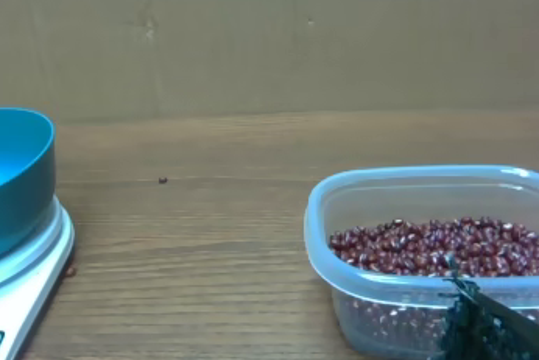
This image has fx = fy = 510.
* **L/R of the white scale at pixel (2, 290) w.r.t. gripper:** left
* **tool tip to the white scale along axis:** 0.198 m
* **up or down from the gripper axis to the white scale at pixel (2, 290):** down
